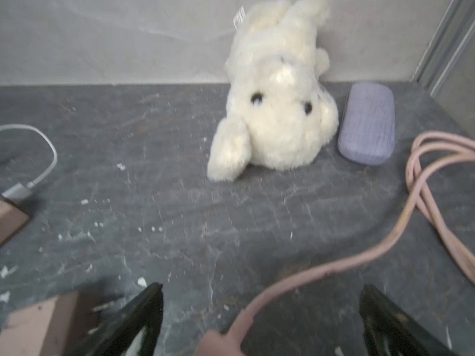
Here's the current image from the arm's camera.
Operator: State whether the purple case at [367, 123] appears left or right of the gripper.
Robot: Right.
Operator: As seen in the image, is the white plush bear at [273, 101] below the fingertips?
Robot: No.
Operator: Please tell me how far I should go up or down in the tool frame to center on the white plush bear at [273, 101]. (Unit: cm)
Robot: Up: 6.4 cm.
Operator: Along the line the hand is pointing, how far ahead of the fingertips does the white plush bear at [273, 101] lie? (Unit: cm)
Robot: 13.7 cm.
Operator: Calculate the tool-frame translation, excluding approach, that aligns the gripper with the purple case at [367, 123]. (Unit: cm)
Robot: Right: 12.1 cm; up: 3.6 cm.
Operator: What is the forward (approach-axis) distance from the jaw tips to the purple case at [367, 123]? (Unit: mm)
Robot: 179 mm.
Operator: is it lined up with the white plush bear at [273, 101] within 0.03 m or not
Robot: No.
